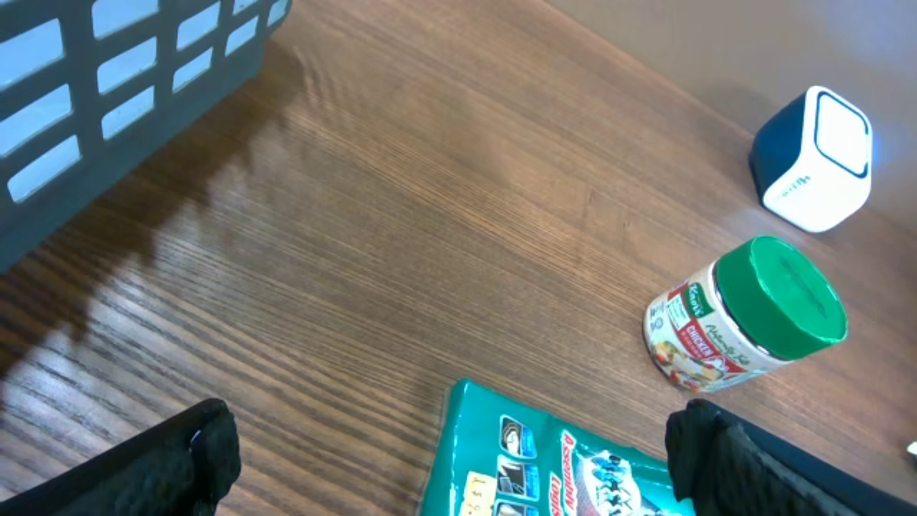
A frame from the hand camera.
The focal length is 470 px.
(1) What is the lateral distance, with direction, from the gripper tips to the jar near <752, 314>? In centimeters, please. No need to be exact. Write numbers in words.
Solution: right by fifteen centimetres
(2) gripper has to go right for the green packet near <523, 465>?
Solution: yes
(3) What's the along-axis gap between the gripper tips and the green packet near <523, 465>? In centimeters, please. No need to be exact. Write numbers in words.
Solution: seven centimetres
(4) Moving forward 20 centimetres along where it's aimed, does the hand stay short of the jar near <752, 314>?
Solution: no
